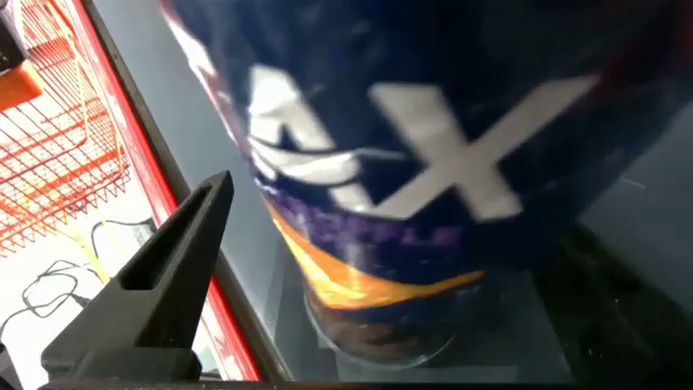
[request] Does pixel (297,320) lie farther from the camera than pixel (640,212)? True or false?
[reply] false
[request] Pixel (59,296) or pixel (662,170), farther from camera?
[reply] Of the pair pixel (59,296) and pixel (662,170), the one farther out is pixel (59,296).
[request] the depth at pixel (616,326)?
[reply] Along the camera's viewing axis, pixel (616,326) is 7.2 cm out.
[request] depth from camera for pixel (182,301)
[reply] The depth of pixel (182,301) is 8.3 cm.
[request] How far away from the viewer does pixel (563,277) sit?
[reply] From the viewpoint of this photo, pixel (563,277) is 9.0 cm away.
